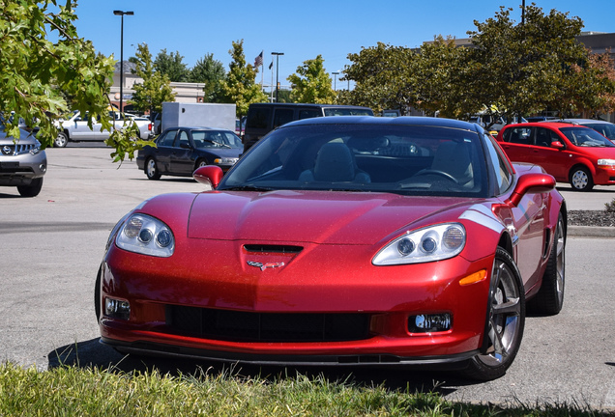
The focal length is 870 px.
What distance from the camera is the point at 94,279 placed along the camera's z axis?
762 centimetres

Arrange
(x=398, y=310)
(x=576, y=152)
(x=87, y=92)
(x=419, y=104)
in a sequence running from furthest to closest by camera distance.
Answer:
(x=419, y=104), (x=576, y=152), (x=87, y=92), (x=398, y=310)

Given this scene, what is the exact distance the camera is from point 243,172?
568 cm

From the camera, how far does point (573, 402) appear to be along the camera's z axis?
156 inches

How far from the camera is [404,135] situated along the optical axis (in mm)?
5648

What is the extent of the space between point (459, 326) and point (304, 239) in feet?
2.79

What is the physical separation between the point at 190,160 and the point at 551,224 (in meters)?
17.2

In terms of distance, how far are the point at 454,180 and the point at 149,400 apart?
2.47 metres

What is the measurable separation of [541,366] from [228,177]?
7.40 ft

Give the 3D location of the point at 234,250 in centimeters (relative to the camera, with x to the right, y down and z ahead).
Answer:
(-35, 20, 421)

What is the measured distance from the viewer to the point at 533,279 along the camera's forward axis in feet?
18.8

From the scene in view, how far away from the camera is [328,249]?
4172mm

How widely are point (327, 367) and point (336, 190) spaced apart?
1.33 m

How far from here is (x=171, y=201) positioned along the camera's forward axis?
4.85m

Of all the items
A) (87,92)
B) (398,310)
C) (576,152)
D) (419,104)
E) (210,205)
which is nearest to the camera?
(398,310)

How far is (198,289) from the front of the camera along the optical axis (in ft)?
13.5

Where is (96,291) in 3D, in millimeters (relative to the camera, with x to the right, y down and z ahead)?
(-1170, 463, 4828)

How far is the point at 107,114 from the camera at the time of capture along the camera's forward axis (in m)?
5.86

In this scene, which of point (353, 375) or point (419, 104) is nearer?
point (353, 375)

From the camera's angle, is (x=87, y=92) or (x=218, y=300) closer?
(x=218, y=300)

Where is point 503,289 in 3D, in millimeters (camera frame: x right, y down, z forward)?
(1038, 428, 4621)

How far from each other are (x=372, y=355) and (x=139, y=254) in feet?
4.15

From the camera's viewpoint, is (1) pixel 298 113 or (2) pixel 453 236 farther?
(1) pixel 298 113
